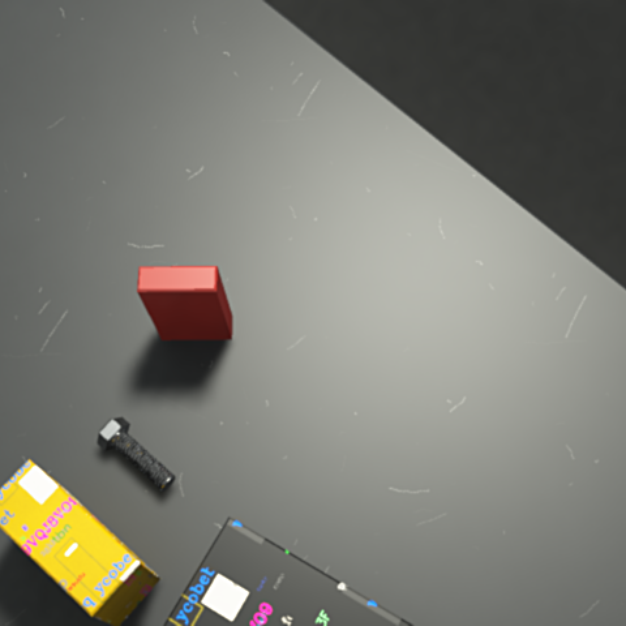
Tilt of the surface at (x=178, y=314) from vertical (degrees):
0
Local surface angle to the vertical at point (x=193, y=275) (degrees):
90
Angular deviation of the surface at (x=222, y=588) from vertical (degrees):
90
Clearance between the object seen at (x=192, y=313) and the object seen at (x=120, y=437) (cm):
3.7
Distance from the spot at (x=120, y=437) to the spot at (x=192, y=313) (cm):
5.7
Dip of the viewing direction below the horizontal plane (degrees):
69
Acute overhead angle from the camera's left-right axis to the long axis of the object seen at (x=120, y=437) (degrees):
41
